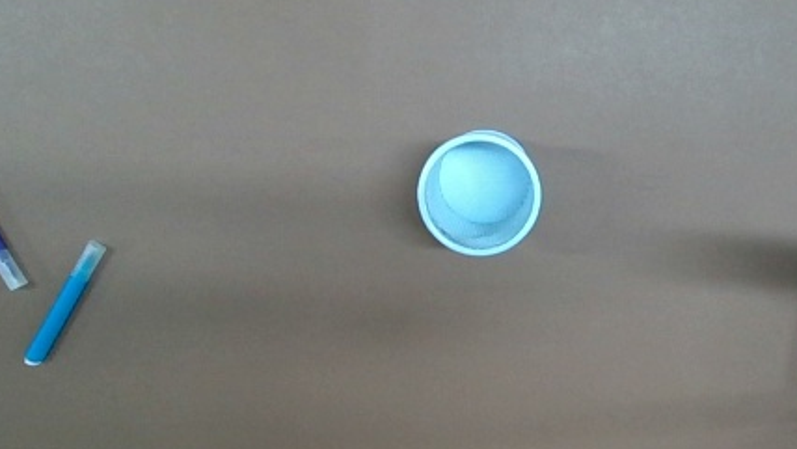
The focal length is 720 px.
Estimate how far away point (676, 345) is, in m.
0.647
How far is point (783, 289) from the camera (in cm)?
63.5
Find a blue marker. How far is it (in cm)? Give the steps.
Pixel: (69, 297)
Endpoints: (29, 365), (100, 242)
Apparent span = sqrt((100 - 29)**2 + (365 - 242)**2) = 142 px
Real span ~ 13.3 cm
Distance = focal length * real span / apparent span = 720 * 13.3 / 142 = 67.4 cm
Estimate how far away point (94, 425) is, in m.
0.673
